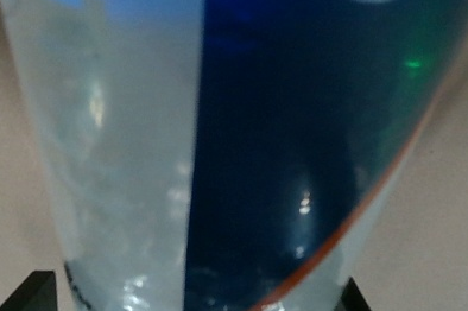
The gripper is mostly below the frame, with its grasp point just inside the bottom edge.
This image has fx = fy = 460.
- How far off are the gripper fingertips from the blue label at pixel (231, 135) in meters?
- Estimated at 0.103 m.
